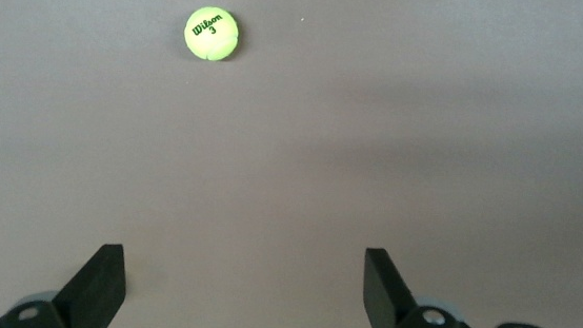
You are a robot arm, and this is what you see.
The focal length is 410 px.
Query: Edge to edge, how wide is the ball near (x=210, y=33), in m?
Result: Looks like 0.071 m.
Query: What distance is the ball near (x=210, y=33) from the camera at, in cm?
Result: 50.8 cm.
